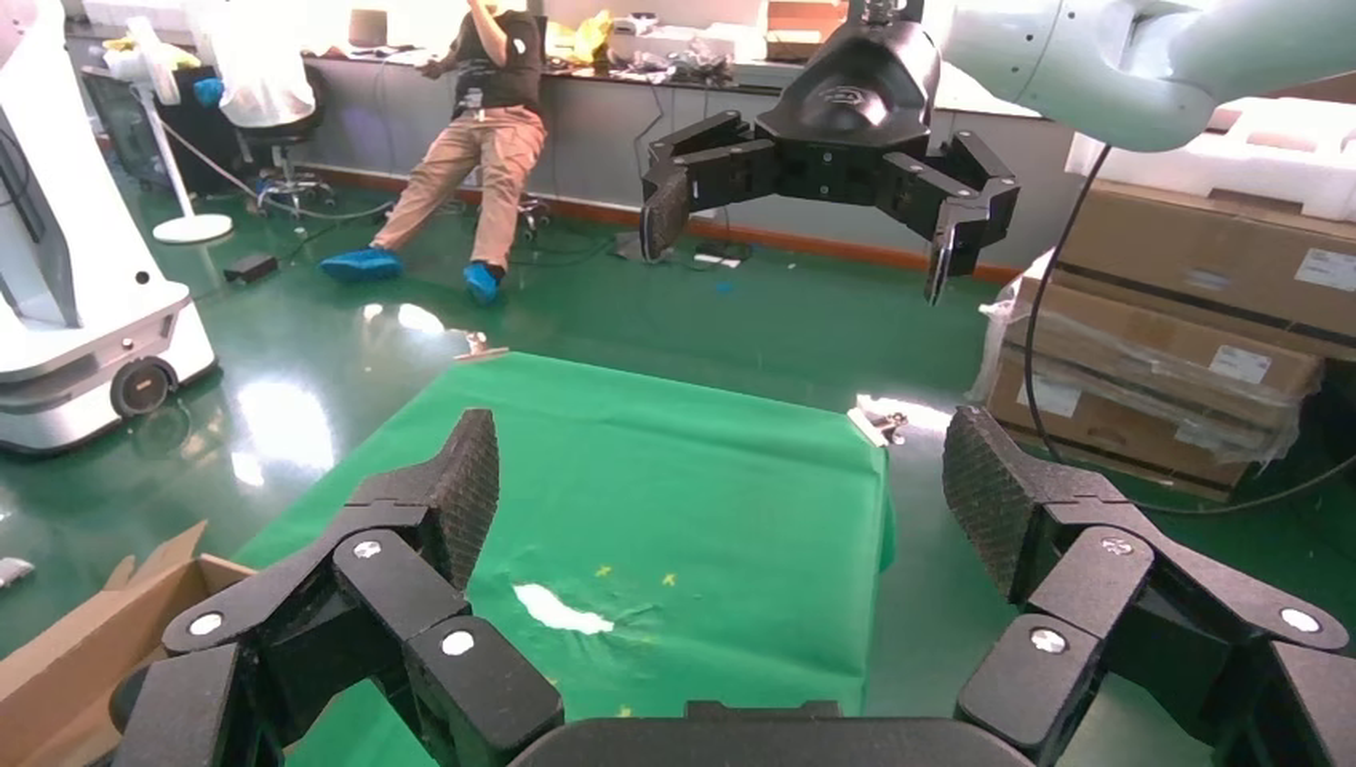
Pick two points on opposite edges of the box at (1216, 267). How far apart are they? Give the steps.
Actual span ≈ 28.2 cm
Edge pixels: (1203, 323), (1232, 200)
Span in the image = sqrt((1232 - 1203)^2 + (323 - 200)^2) = 126 px
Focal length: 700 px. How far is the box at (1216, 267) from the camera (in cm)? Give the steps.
Depth = focal length * actual span / span in the image = 700 * 28.2 / 126 = 156.7 cm
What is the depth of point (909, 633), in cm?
149.8
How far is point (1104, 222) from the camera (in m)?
1.660
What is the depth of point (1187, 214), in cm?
157.5
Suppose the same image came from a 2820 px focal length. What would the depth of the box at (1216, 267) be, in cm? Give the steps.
Depth = focal length * actual span / span in the image = 2820 * 28.2 / 126 = 631.1 cm
